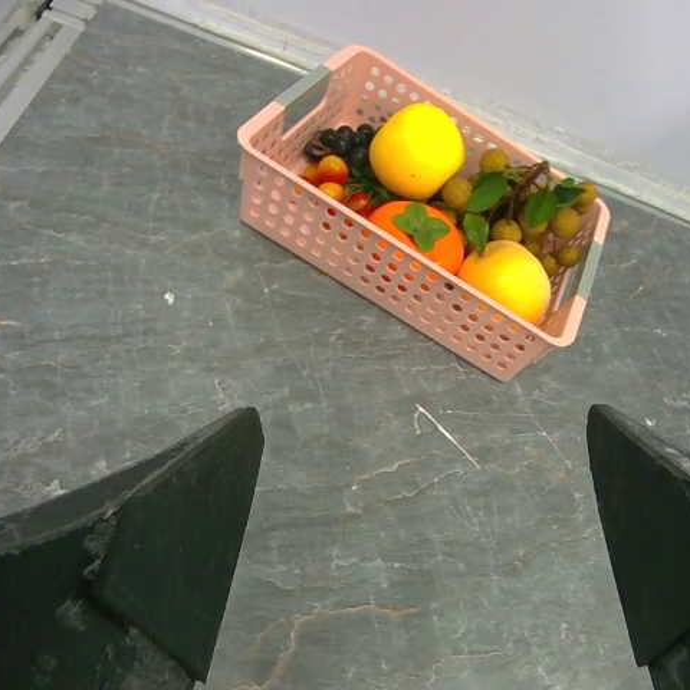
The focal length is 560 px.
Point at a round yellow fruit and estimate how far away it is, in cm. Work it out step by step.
Position in the image: (416, 150)
Edges: (383, 185), (450, 118)
Apparent size = √((450 - 383)² + (185 - 118)²) = 95 px
Real size ≈ 8.1 cm
Depth = focal length × real size / apparent size = 560 × 8.1 / 95 = 47.7 cm
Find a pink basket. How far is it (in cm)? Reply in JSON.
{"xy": [358, 86], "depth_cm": 55.5}
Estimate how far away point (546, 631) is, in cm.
38.9
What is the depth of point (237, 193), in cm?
48.6
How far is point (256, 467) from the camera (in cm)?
14.3
